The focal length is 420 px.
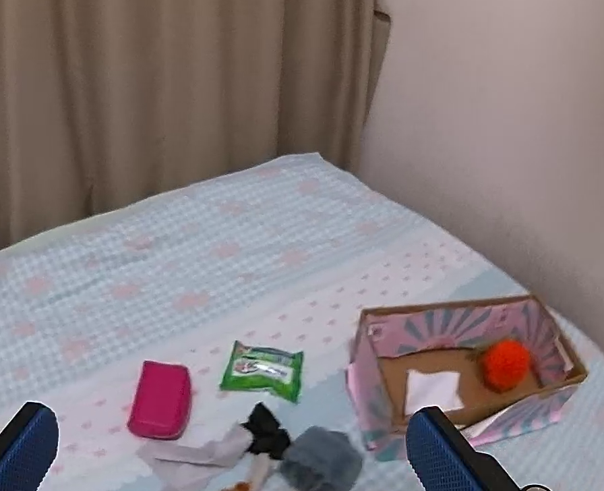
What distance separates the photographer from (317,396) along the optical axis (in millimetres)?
522

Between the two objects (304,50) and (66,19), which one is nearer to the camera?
(66,19)

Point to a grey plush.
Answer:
(321, 465)

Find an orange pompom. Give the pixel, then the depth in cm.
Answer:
[507,364], 51.7 cm

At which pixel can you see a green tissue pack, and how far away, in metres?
(262,371), 0.504 metres

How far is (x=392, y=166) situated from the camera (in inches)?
42.39

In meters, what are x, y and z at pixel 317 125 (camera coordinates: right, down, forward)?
(0.048, -0.326, 1.104)

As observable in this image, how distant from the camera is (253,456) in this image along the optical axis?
1.449ft

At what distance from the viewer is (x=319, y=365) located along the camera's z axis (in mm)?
562

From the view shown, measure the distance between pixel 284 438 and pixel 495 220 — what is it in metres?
0.689

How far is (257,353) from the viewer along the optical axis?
1.708 feet

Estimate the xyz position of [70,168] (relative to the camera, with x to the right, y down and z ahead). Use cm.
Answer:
(-47.4, -17.5, 76.2)

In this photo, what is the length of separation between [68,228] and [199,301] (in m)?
0.317

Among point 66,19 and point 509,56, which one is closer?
point 66,19

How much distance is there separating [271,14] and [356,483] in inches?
35.51

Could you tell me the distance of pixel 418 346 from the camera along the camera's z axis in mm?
577

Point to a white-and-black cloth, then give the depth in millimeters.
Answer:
(217,450), 433 millimeters

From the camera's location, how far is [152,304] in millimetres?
618

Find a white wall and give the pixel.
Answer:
(571, 113)

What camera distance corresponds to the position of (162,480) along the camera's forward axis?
40.0 cm

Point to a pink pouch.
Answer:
[161, 400]

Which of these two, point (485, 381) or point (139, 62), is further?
point (139, 62)

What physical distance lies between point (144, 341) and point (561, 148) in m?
0.839
